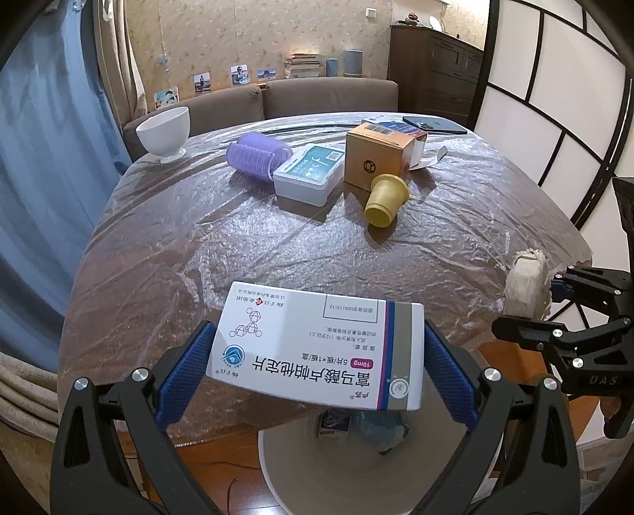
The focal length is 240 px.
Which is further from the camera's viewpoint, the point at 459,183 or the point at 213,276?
the point at 459,183

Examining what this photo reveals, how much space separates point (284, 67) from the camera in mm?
1296

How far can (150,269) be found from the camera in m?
0.170

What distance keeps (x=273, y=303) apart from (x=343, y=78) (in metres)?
1.705

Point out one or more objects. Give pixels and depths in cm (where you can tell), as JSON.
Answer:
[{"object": "brown sofa", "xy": [277, 98], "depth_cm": 124.6}, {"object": "flat white medicine box", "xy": [321, 349], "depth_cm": 8.8}, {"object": "bin", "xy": [293, 459]}, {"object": "white bowl", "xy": [163, 130], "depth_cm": 24.1}, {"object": "wad", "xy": [525, 287]}, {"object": "purple roller", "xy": [257, 153], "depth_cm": 21.8}]

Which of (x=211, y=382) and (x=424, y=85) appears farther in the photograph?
(x=424, y=85)

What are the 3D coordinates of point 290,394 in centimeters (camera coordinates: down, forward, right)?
(4.9, 7.9, -0.9)

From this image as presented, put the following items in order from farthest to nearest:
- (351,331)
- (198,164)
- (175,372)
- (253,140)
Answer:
(198,164)
(253,140)
(351,331)
(175,372)

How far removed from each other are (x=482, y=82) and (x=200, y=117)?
1531mm

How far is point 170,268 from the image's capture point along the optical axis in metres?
0.171

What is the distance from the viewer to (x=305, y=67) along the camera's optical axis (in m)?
1.269

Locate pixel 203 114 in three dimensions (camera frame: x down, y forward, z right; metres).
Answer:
(-0.873, 1.153, -0.670)

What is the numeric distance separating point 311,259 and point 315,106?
1500 millimetres

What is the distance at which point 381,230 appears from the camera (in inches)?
7.76

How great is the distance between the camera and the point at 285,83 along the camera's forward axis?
1.207 meters

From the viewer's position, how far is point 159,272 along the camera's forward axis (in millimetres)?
169

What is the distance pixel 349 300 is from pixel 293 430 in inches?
3.14

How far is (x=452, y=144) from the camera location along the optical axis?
33.0 centimetres
